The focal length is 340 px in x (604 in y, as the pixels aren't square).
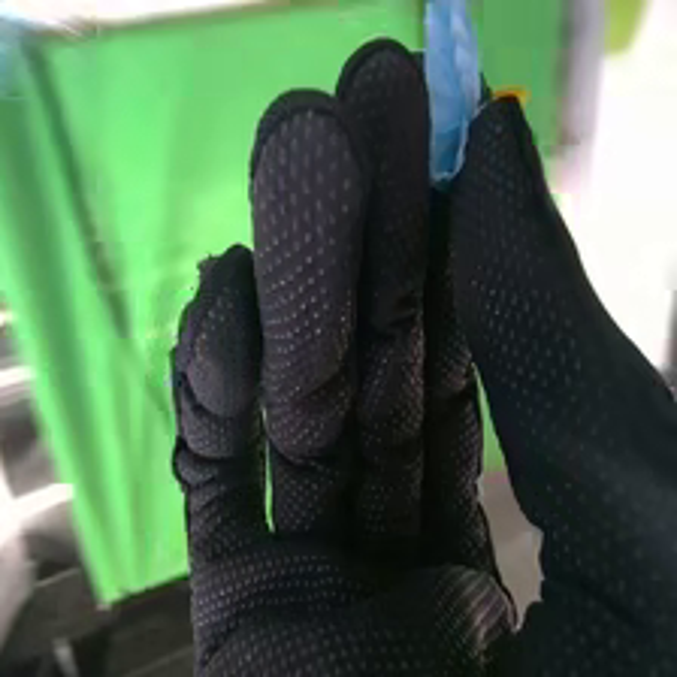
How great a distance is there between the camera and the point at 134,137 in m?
1.033

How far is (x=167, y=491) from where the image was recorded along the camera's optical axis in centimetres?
122.2

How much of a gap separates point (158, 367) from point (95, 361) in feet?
0.638

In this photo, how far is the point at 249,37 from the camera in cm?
102.9

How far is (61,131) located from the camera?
0.993 metres

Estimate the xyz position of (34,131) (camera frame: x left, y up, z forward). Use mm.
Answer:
(888, 334, 979)

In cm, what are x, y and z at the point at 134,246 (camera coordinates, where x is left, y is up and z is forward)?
(66.1, 16.2, 108.1)

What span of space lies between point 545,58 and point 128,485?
1695mm

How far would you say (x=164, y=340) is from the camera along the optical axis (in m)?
1.141

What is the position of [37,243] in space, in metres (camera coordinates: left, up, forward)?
(0.921, 0.159, 1.025)

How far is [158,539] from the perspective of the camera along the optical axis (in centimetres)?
124.9

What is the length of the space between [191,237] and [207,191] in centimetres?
9.8

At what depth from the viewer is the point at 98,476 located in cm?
117.8

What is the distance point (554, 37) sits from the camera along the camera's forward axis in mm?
1178

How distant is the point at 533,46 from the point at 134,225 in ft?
4.534

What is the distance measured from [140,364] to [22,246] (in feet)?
1.210

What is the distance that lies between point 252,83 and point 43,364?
0.837m

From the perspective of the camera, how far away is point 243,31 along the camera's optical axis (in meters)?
1.024
